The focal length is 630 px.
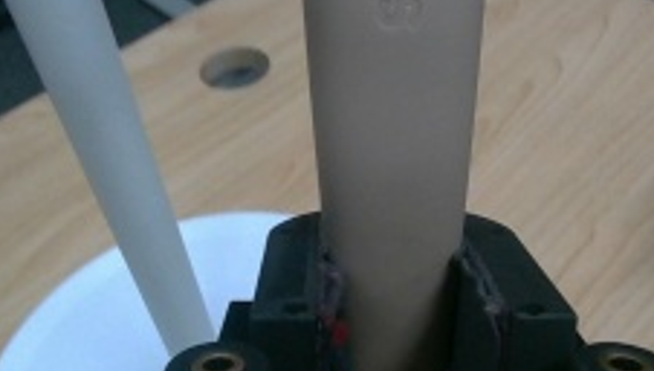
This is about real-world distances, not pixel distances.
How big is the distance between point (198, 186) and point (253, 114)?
0.226 feet

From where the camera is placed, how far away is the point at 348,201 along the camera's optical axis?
0.272 feet

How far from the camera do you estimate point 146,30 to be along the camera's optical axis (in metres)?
1.621

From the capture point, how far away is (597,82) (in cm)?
40.5

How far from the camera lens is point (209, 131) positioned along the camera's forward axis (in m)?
0.403

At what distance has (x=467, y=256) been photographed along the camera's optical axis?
9.0 centimetres

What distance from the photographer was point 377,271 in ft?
0.283

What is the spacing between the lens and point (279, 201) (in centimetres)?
35.4

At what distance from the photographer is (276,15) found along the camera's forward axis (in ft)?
1.611

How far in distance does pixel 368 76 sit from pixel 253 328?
3.3 centimetres

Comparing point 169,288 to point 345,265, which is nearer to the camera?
point 345,265

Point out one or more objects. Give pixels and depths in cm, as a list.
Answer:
- handle (395, 73): 7.5 cm
- pole (94, 117): 16.1 cm

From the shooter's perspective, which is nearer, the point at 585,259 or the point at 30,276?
the point at 585,259

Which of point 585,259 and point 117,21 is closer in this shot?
point 585,259

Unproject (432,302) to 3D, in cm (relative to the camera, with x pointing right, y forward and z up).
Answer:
(1.5, 8.9, -1.7)

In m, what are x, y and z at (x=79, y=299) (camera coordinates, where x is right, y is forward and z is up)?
(-0.121, 0.304, -0.056)

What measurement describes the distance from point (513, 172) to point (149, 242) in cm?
23.0
